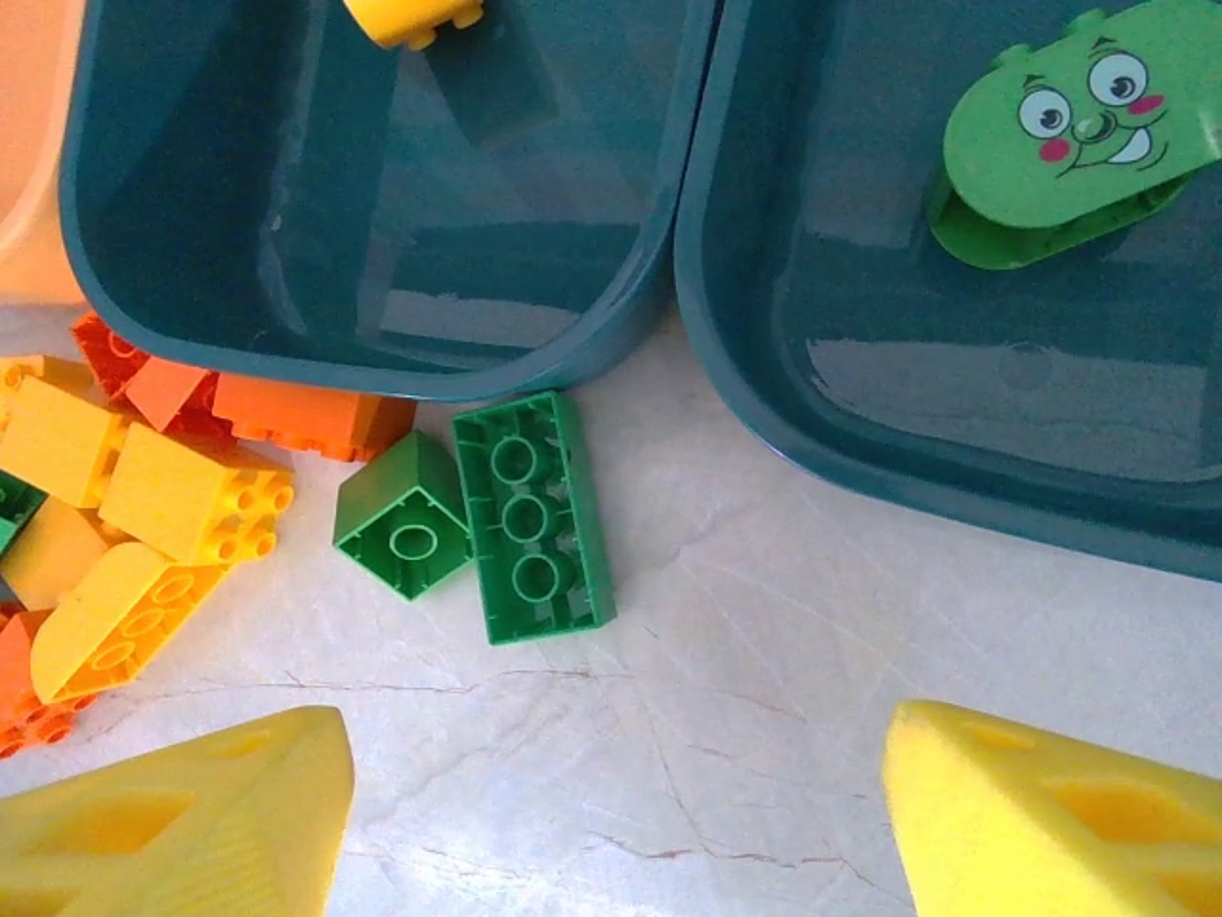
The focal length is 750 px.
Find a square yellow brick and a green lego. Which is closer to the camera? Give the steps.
Square yellow brick: pixel (62, 440), depth ≈ 23.2 cm
Green lego: pixel (524, 463), depth ≈ 20.9 cm
Compare the depths: 20.9 < 23.2
Closer: green lego
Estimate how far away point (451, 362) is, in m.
0.229
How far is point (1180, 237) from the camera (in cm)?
18.2
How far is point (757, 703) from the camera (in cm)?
20.3
